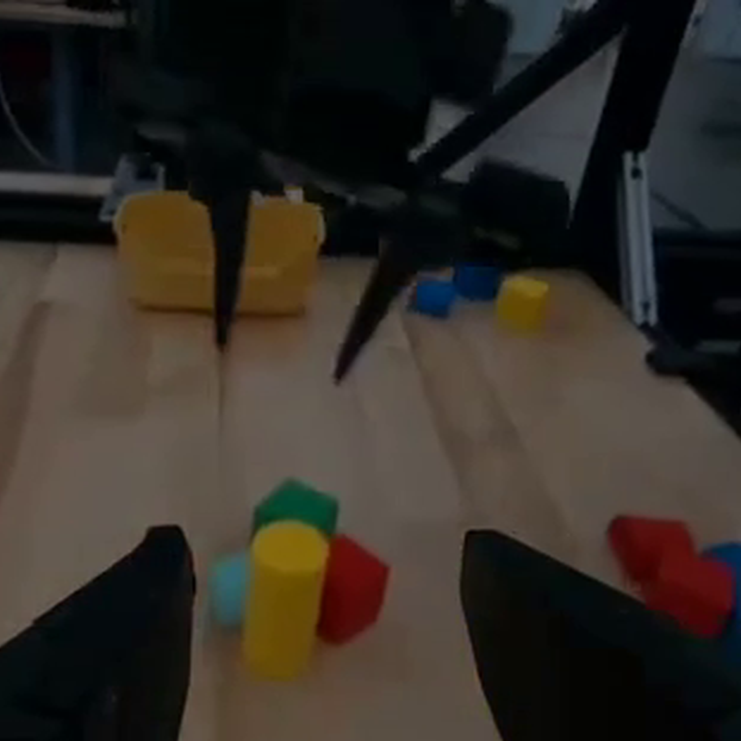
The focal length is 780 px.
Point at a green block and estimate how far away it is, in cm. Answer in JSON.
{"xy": [294, 503], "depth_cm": 34.6}
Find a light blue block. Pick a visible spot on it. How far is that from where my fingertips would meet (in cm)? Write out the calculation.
Where the fingertips would meet: at (341, 572), depth: about 11.0 cm
Light blue block: at (229, 573), depth: about 33.3 cm
Ahead = object depth - fingertip depth = 33.3 - 11.0 = 22.3 cm
Right of the fingertips: about -2.7 cm
Down from the fingertips: about 3.9 cm
Distance = sqrt(ahead^2 + right^2 + down^2) = sqrt(22.3^2 + (-2.7)^2 + 3.9^2) = 22.8 cm
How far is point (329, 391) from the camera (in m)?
0.498
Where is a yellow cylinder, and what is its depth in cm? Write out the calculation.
Position in the image: (289, 556)
Edge pixels: (249, 597), (320, 603)
Size in pixels = sqrt((320 - 249)^2 + (603 - 597)^2) = 71 px
Real size: about 2.7 cm
Depth = focal length * real size / size in pixels = 780 * 2.7 / 71 = 29.7 cm
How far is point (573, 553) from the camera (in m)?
0.386
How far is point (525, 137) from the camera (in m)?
0.647
